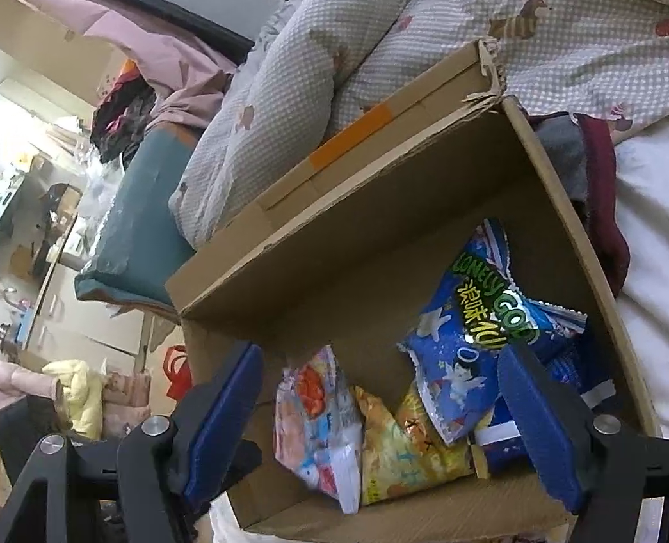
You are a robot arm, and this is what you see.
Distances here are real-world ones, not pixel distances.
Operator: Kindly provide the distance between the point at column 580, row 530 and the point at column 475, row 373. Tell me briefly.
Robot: Approximately 6 inches.
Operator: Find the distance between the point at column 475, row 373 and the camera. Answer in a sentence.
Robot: The depth is 7 inches.
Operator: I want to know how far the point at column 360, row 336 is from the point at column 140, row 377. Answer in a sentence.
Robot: It comes to 93 inches.
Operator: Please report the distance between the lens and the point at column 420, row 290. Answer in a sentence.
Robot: Its depth is about 11 inches.
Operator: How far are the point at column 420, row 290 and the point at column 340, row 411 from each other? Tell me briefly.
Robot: Looks like 4 inches.
